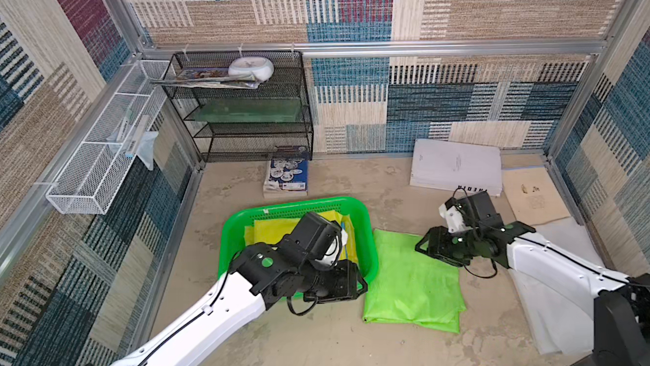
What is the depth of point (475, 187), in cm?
110.9
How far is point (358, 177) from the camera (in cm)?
117.9
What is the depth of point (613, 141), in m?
0.97
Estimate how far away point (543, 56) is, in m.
1.01
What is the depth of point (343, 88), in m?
1.08
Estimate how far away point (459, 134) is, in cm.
122.0
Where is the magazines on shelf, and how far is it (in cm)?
(219, 79), 80.7 cm
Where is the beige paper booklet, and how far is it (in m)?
(532, 199), 1.112 m
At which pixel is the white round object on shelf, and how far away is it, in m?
(261, 69), 0.899 m
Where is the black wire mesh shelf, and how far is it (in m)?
(257, 104), 1.084 m
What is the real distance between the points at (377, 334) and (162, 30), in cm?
90.8
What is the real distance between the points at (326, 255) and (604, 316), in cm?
38.2
